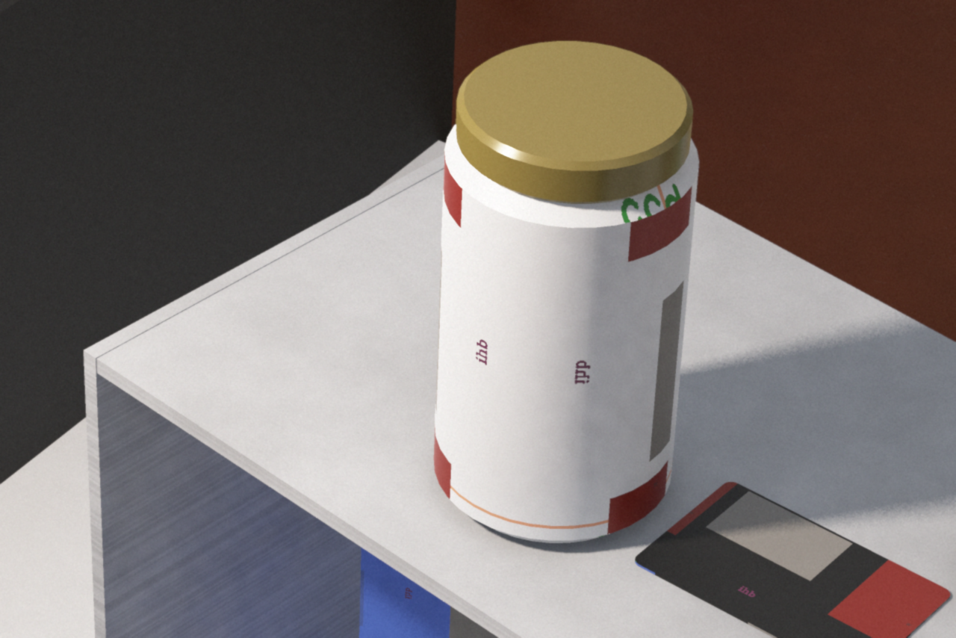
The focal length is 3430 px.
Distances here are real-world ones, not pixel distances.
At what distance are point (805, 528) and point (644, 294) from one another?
0.112 m

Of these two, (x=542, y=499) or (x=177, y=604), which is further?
(x=177, y=604)

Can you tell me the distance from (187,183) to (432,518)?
1.632 feet

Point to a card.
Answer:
[788,571]

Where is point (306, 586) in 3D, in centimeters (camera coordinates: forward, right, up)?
(131.0, -6.5, -10.2)

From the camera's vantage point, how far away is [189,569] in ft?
4.096

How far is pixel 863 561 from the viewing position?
3.553ft

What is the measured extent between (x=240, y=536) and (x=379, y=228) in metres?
0.130

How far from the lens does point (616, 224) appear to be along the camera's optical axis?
100.9 centimetres

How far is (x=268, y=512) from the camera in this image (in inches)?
49.99

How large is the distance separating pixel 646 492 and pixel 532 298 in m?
0.092

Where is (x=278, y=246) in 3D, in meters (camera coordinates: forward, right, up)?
(1.212, -0.071, 0.026)

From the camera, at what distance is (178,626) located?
1.259 m

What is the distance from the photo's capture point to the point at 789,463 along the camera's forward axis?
1123 mm

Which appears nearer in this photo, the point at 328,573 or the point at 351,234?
the point at 351,234

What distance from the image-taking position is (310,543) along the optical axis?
1.299m

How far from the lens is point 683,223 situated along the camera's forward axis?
1.031 m

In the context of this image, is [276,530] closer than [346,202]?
Yes
